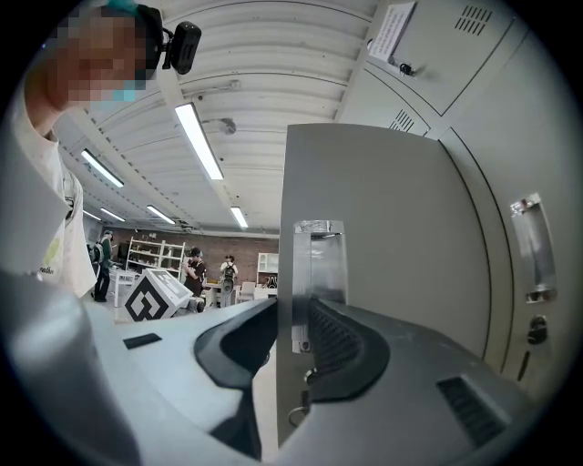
handle pixel: [319, 272]
measured distance the spot at pixel [193, 201] to the spot at pixel [294, 238]: 4.1 m
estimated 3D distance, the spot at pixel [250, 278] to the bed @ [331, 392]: Can't see any bed
